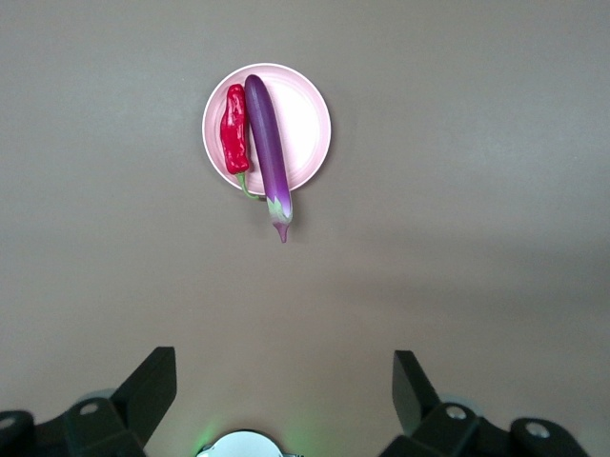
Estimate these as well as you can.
From this photo, how wide is the purple eggplant?
(A) 2.5 cm (B) 3.6 cm
=> (B)
Determine the length of the purple eggplant.
(A) 23.4 cm (B) 2.7 cm (C) 11.5 cm (D) 5.6 cm
=> (A)
I want to know how far the purple eggplant is from the camera.
(A) 53.9 cm (B) 26.3 cm
=> (A)
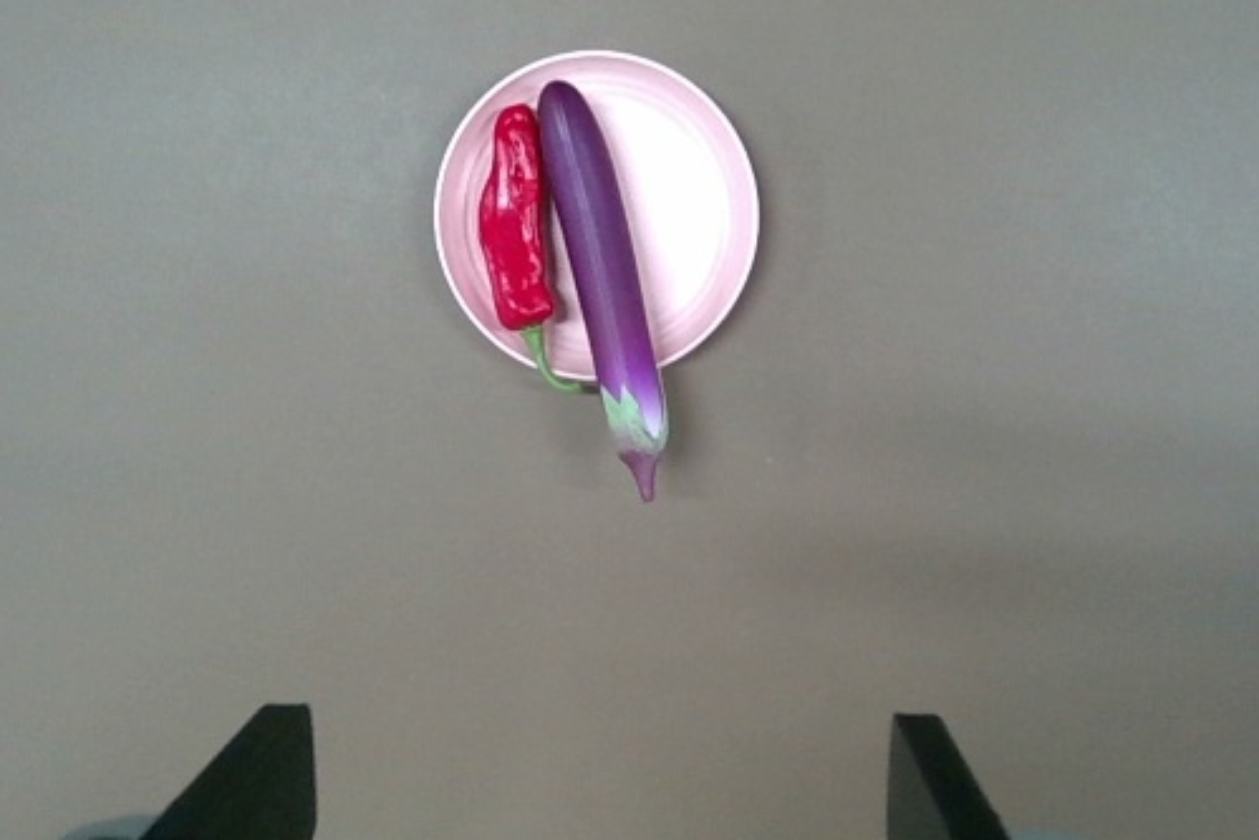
I want to know how far the red chili pepper is from the camera.
(A) 88.8 cm (B) 205.9 cm (C) 58.3 cm (D) 135.2 cm
=> (C)
